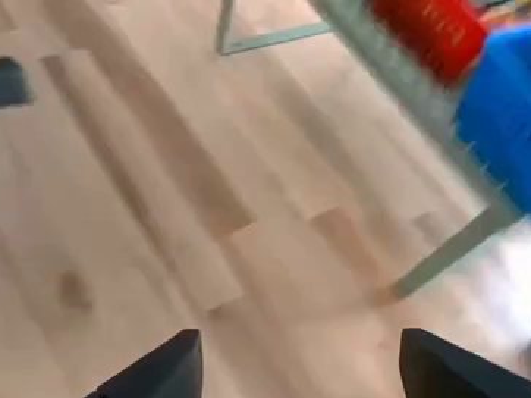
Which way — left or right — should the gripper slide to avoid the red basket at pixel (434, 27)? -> Left
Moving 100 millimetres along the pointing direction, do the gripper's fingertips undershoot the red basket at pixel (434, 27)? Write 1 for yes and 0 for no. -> 1
